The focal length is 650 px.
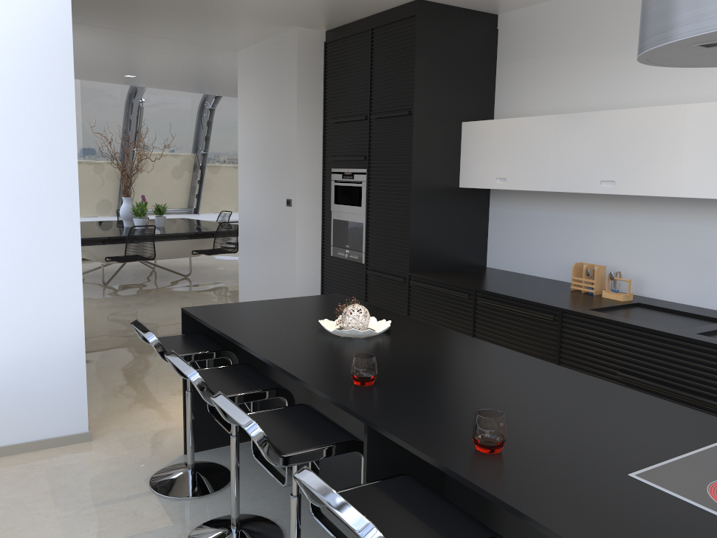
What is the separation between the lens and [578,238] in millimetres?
4719

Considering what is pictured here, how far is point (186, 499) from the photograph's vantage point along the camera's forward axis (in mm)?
3230

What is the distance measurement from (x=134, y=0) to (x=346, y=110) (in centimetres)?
190

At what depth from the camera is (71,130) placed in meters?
3.64

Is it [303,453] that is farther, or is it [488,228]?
[488,228]

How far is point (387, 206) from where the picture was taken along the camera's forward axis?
5333 millimetres

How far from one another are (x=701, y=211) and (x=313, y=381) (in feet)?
9.23

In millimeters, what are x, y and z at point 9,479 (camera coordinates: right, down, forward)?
(-1817, 1095, 3410)

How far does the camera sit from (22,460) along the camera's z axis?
3634 mm

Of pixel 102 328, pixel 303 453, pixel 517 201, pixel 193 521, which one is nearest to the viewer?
pixel 303 453

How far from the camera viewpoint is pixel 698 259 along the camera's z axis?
397cm

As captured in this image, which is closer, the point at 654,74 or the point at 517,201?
the point at 654,74

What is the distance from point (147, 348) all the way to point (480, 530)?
4.85 meters

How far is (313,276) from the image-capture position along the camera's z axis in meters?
6.29

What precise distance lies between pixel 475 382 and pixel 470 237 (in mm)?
3100

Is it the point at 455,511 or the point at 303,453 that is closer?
the point at 455,511

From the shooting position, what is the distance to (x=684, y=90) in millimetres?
3984

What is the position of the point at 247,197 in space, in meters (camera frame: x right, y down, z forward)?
(-1.20, -0.78, 7.12)

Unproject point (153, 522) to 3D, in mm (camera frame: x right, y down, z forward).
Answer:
(-942, 1170, 3018)

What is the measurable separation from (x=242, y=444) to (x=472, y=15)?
3630 mm

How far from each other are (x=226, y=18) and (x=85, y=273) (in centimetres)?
554

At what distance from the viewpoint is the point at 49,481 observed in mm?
3393

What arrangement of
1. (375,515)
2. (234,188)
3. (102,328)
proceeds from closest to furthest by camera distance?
(375,515) → (102,328) → (234,188)
